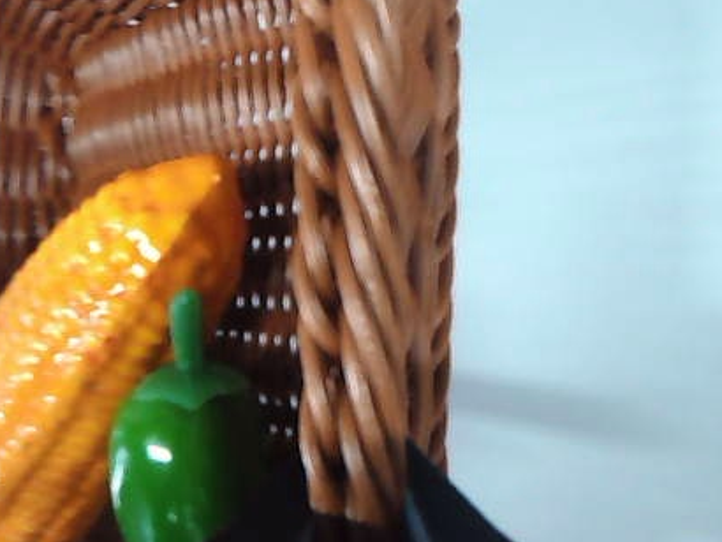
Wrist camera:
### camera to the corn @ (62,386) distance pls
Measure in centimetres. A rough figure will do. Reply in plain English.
It's roughly 17 cm from the lens.

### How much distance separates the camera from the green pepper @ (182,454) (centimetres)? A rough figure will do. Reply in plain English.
Depth: 15 cm.

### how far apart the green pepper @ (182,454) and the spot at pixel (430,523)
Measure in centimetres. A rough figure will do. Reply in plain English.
I'd say 7 cm.

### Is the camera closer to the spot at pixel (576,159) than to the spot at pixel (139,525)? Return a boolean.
False

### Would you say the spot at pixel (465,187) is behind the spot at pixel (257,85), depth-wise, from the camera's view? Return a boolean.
True

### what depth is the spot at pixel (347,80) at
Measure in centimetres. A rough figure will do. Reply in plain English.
Looks like 10 cm.

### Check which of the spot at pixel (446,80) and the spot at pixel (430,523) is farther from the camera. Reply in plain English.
Looks like the spot at pixel (446,80).

